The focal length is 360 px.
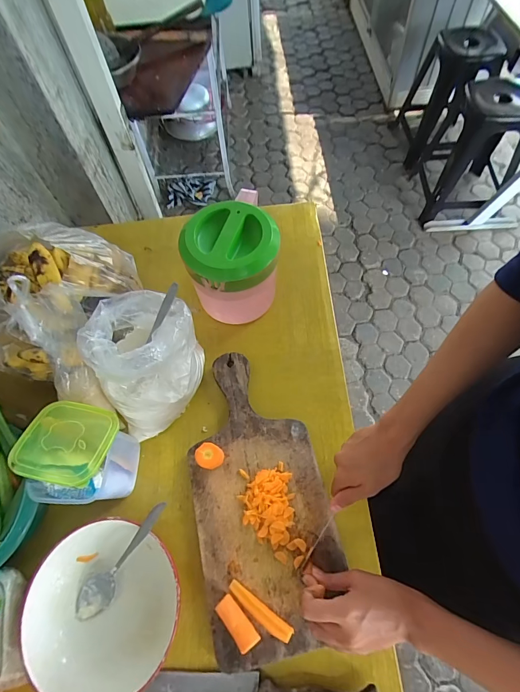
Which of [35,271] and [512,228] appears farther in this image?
[512,228]

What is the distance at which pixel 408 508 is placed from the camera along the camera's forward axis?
468 millimetres

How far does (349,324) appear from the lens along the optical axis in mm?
1449

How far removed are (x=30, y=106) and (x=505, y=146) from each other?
1.982 m

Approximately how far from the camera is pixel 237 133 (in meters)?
1.878

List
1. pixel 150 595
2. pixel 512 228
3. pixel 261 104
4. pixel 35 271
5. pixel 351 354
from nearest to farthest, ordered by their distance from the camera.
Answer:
pixel 150 595
pixel 35 271
pixel 351 354
pixel 512 228
pixel 261 104

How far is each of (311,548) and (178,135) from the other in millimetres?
1888

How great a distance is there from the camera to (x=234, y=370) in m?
0.538

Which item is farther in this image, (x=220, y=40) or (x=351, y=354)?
(x=220, y=40)

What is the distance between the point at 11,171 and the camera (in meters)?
0.749

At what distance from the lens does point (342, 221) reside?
1.658 m

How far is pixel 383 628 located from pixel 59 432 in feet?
1.299

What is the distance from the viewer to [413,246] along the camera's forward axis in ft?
5.261

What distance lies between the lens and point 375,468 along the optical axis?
0.396 meters

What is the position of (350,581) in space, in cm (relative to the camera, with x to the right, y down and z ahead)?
(9.9, 25.8, 39.1)

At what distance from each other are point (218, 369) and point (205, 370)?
3.4 cm

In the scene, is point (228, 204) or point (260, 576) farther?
point (228, 204)

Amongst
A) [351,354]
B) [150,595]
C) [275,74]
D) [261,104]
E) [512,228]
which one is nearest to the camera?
[150,595]

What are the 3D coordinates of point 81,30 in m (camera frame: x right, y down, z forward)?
(-0.359, -0.634, 0.719)

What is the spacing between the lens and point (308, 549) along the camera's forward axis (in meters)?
0.435

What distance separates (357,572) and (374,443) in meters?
0.143

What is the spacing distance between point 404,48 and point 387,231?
3.530ft

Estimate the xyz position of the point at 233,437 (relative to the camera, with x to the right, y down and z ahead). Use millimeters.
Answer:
(-36, 126, 496)
